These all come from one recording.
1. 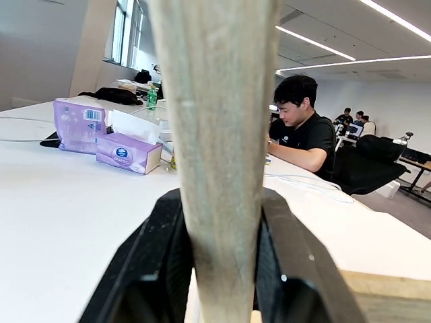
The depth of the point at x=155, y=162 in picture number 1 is 0.52 m.
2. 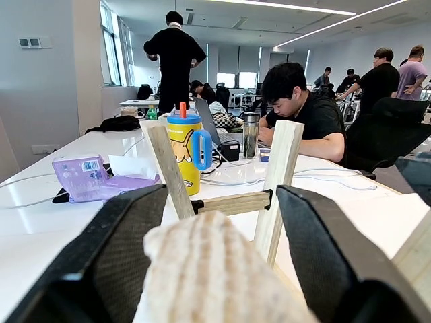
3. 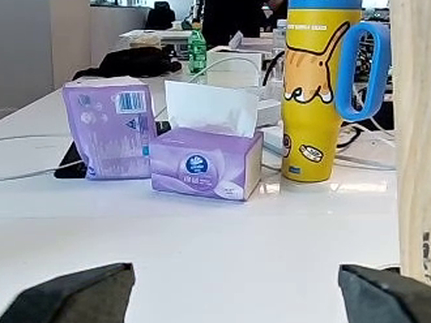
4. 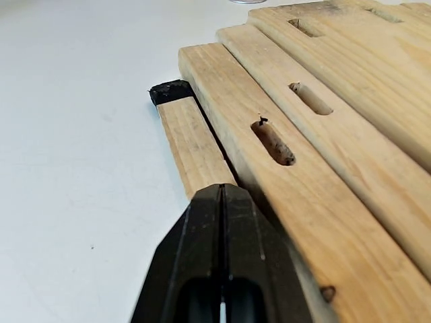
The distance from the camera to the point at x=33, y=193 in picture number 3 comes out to 0.50 m.
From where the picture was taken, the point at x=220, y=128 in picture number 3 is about 0.50 m away.
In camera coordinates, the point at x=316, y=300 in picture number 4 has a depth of 0.07 m.
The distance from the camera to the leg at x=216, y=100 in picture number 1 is 0.05 m.
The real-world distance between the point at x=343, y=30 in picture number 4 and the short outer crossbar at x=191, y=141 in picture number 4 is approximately 0.15 m.
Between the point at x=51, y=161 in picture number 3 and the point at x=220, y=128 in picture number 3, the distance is 0.28 m.
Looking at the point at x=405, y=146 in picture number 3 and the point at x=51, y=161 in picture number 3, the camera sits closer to the point at x=405, y=146 in picture number 3.
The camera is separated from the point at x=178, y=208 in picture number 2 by 0.18 m.
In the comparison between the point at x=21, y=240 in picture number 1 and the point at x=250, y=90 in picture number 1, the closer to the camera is the point at x=250, y=90 in picture number 1.
